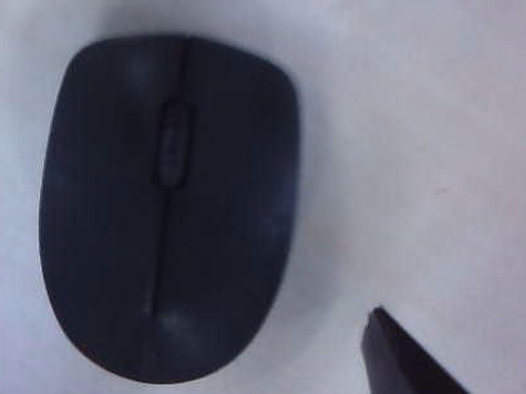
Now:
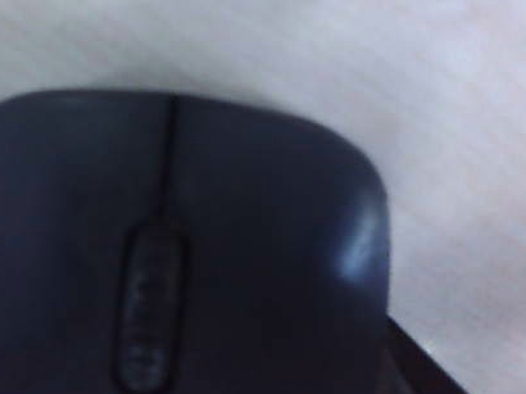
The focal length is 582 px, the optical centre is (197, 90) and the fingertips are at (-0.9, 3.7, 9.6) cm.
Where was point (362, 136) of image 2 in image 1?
[289, 70]
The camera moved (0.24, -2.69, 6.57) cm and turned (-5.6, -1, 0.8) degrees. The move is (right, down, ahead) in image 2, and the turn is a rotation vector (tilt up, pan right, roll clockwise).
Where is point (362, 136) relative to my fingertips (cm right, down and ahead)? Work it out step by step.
Same point in image 1: (289, 70)
Lens distortion: small
Without the rotation = (289, 70) rotated by (5.6, 1, -0.8) degrees = (300, 11)
Shift in y = 11 - 136 = -125 px
Pixels from centre = 11 - 90 = -79 px
Depth = (focal length * move down - pixels from centre * move ahead) / shift = (582 * (-2.69) - (-79) * 6.57) / (-125) = (-1565.58 - (-519.03)) / (-125) = -1046.55 / (-125) = 8.4 cm
Right of the camera = (x - centre x) * depth / focal length = (362 - 197) * 8.4 / 582 = 2.4 cm
Down from the camera = (y - centre y) * depth / focal length = (136 - 90) * 8.4 / 582 = 0.7 cm
Offset = (right, down, depth) - fingertips = (2.4, 0.7, 8.4) - (-0.9, 3.7, 9.6) = (3.3, -3.0, -1.2) cm
Is that point where the fingertips would close? no
